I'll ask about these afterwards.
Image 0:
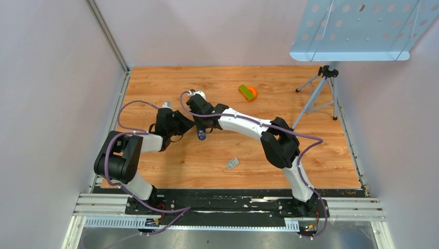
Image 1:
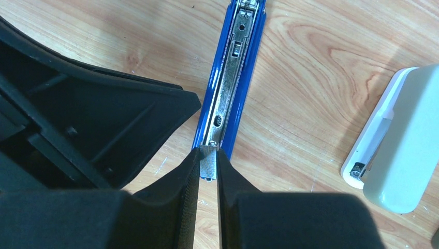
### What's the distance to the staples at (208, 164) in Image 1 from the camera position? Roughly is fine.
about 152 millimeters

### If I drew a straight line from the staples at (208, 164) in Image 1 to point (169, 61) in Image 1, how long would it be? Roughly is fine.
about 100 millimeters

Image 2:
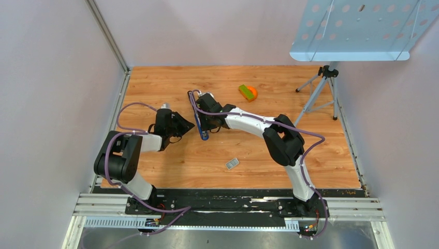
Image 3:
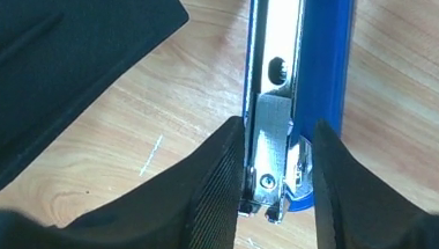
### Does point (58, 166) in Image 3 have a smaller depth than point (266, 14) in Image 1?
no

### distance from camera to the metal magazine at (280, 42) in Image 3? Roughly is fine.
about 142 millimeters

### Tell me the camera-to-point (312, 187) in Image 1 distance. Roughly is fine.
about 206 millimeters

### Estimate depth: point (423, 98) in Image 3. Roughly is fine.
about 164 millimeters

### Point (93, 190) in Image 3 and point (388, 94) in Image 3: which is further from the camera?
point (93, 190) in Image 3

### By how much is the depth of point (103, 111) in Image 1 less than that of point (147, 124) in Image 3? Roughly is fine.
101 millimeters

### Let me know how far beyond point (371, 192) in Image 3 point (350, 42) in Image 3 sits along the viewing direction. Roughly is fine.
about 78 millimeters

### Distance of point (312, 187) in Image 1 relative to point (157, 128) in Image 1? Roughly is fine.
about 154 millimeters

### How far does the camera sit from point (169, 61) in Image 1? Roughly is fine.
about 197 millimeters

